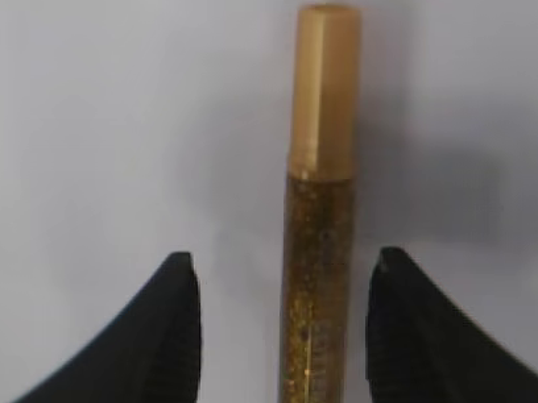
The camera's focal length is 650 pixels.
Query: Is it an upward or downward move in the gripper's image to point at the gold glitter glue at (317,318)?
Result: Down.
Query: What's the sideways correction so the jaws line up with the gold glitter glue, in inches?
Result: Right 0.3 in.
